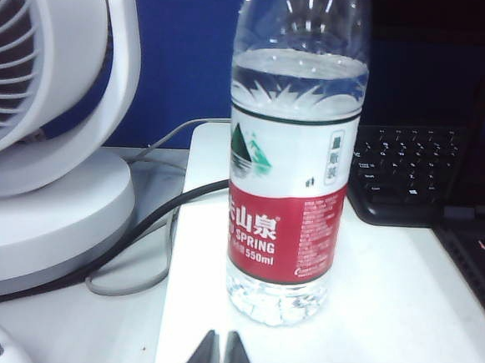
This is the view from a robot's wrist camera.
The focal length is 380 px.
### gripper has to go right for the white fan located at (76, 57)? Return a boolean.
false

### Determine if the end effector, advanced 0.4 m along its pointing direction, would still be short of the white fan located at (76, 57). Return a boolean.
false

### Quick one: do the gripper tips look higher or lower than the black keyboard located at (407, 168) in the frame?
In the frame, the gripper tips appear lower than the black keyboard located at (407, 168).

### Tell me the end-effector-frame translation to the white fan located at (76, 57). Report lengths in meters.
The gripper should go 0.119 m left, 0.028 m up and 0.205 m forward.

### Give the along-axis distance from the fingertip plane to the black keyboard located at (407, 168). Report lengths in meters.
0.263 m along the approach axis.

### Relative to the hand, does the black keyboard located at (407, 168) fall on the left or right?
Hmm, right.

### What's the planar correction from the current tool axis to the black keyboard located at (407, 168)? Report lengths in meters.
Shift 0.149 m right and 0.086 m down.

